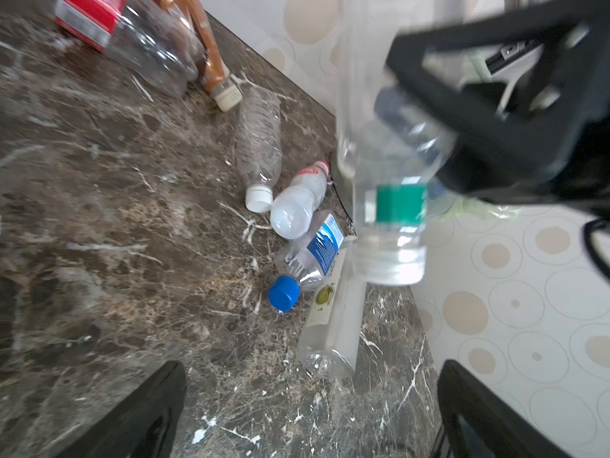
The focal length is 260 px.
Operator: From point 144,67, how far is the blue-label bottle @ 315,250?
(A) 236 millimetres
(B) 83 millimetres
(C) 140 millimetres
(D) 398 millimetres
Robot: A
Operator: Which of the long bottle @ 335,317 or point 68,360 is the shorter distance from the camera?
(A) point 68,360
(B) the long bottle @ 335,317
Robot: A
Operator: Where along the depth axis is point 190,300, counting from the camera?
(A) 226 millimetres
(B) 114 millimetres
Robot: A
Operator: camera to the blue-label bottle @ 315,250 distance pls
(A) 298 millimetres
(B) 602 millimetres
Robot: A
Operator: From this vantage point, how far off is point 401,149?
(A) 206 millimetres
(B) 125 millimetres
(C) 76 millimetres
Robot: B
